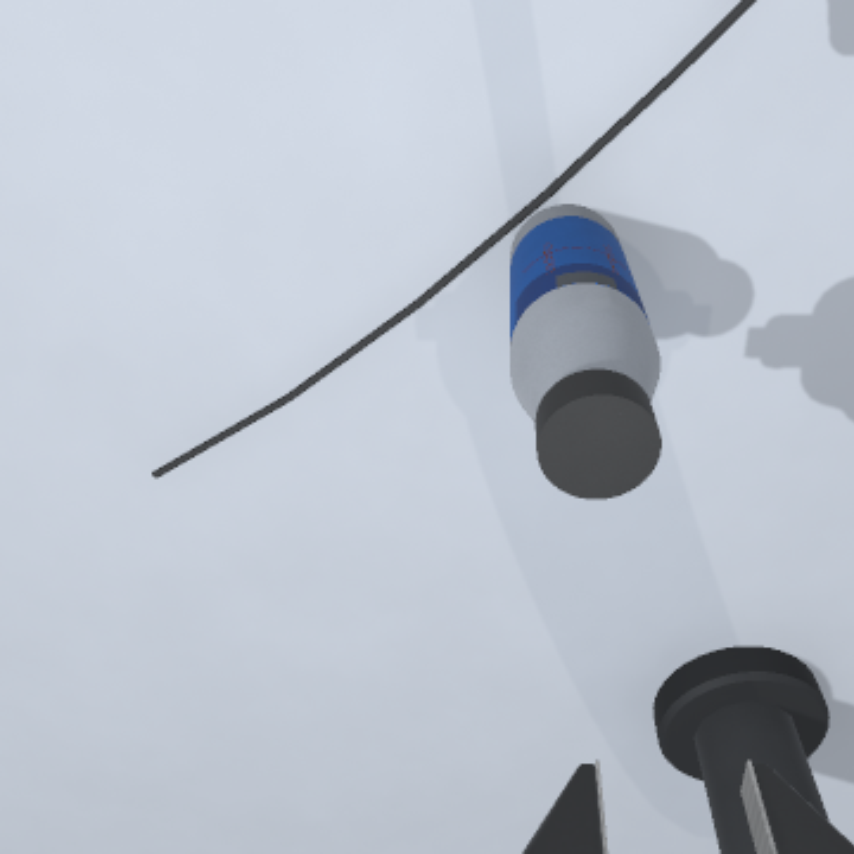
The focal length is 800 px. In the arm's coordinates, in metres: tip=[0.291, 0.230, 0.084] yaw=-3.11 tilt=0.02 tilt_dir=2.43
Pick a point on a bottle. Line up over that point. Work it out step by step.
Bottle: pixel (582, 354)
Where the gripper would land: (607, 449)
Error right in the picture ≈ -0.006 m
Error up in the picture ≈ 0.014 m
Picture right, in the arm's axes = (cos(yaw), sin(yaw)) = (cos(-3.11), sin(-3.11)) = (-1.000, -0.032)
Picture up, in the arm's axes = (-sin(yaw), cos(yaw)) = (0.032, -1.000)
Move = error right · picture right + error up · picture up = -0.006 · (-1.000, -0.032) + 0.014 · (0.032, -1.000) = (0.006, -0.014) m
Goal = tip + move = (0.291, 0.230) + (0.006, -0.014) = (0.297, 0.216) m
Length of the move = √(0.006² + (-0.014)²) = 0.015 m
Lined up to begin with (within 0.02 m)? 0.015 < 0.02, so yes
